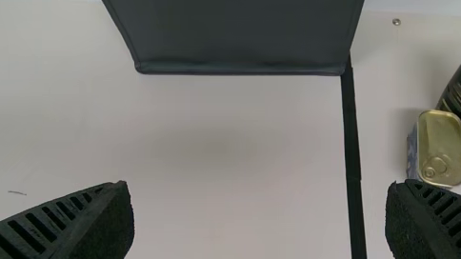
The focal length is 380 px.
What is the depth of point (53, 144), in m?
0.473
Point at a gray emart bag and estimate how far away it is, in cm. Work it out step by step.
Pixel: (197, 6)
Endpoints: (107, 7), (361, 7)
Apparent size = 361 - 107 = 254 px
Actual size ≈ 28.9 cm
Distance = focal length × actual size / apparent size = 380 × 28.9 / 254 = 43.2 cm
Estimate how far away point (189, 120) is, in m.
0.498
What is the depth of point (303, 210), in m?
0.452
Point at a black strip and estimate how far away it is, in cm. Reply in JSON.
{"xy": [350, 122], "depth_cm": 50.8}
